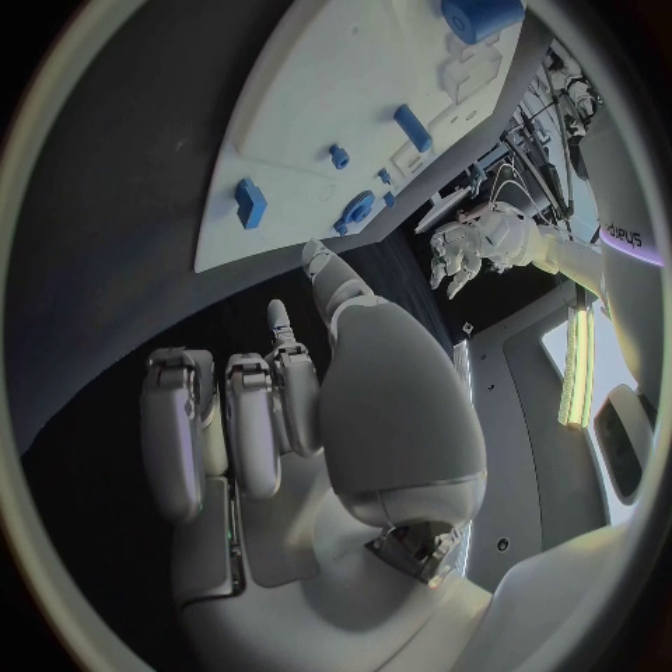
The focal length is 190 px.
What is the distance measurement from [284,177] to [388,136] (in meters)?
0.125

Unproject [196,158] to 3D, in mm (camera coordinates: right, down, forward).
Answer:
(-79, -84, 76)

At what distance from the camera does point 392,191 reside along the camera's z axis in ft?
1.062

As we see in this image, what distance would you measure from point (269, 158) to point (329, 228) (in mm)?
221

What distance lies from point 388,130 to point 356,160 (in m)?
0.045

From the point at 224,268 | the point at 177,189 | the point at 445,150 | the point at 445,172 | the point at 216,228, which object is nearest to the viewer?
the point at 177,189

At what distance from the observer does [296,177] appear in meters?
0.146

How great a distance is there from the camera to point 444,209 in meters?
1.310

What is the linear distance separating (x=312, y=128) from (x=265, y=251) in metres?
0.154

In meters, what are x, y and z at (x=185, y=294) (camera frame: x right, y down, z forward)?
(-0.165, -0.037, 0.175)

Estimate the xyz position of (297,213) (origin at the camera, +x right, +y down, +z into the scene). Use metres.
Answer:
(-0.039, -0.115, 0.202)

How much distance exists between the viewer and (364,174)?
211mm

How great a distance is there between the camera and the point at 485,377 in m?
1.928

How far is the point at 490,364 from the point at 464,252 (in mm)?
2546

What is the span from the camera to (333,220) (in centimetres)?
28.8

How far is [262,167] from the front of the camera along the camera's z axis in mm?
113

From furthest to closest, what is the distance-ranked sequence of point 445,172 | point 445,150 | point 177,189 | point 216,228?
point 445,172
point 445,150
point 216,228
point 177,189

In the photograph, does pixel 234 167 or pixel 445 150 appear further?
pixel 445 150

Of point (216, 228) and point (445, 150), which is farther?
point (445, 150)

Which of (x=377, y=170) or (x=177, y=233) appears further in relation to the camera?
(x=377, y=170)

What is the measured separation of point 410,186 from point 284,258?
32.8 centimetres

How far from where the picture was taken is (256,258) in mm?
232

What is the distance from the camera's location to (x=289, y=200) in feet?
0.558
